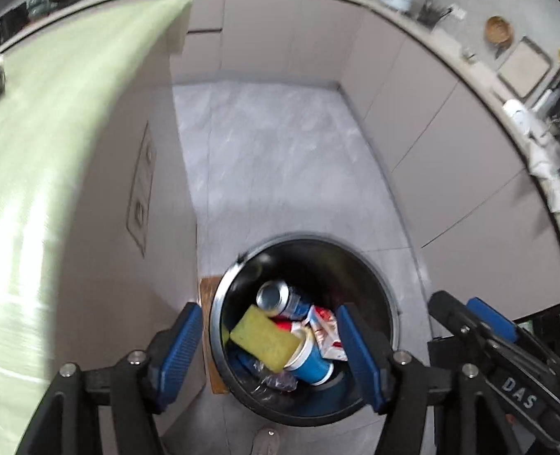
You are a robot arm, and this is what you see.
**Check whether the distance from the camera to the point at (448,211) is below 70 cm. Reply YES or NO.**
NO

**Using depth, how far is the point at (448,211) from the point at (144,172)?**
106.5 cm

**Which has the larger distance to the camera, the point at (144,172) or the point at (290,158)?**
the point at (290,158)

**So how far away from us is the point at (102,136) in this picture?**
13.6 cm

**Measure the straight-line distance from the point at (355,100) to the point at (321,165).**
62.1 cm

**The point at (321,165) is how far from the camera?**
131.4 cm

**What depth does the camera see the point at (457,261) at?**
84.9 cm

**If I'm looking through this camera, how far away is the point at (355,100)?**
148.6 cm

